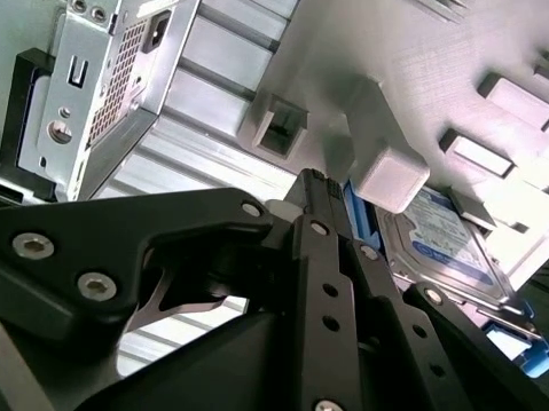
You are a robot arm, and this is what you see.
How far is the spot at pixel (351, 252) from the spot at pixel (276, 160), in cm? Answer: 25.1
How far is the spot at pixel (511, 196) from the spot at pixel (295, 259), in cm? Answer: 33.3
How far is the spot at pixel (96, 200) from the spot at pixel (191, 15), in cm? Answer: 25.4
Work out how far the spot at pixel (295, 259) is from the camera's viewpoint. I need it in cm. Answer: 10.4
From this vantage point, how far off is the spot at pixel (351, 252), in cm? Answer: 12.3
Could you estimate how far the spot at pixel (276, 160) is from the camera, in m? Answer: 0.368
